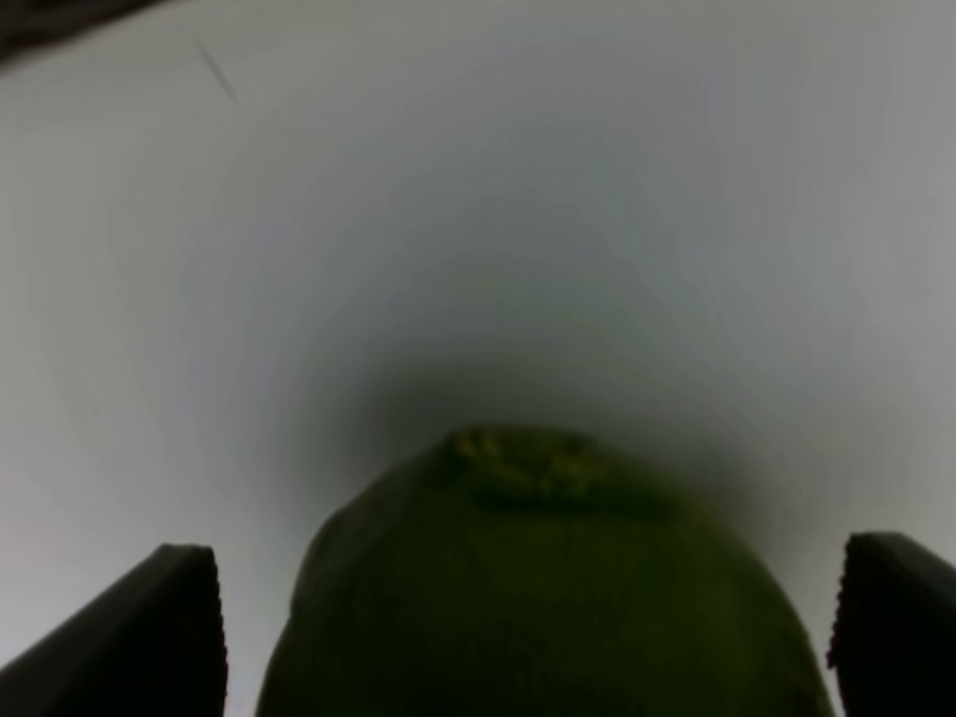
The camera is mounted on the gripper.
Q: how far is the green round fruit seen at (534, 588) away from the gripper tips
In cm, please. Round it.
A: It measures 2 cm.
